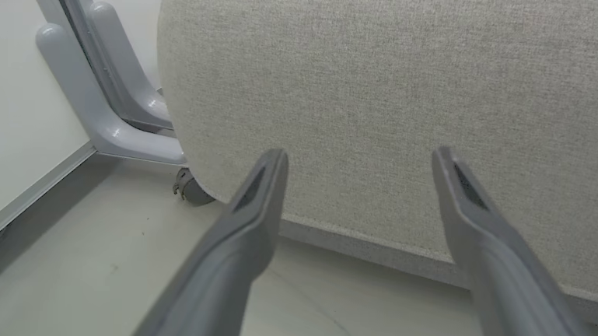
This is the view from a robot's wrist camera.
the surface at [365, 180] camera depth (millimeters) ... 287
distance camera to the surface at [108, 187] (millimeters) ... 634
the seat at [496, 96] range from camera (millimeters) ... 199
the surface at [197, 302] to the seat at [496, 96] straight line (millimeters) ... 194
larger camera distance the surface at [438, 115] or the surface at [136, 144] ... surface at [136, 144]
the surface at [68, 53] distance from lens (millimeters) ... 529
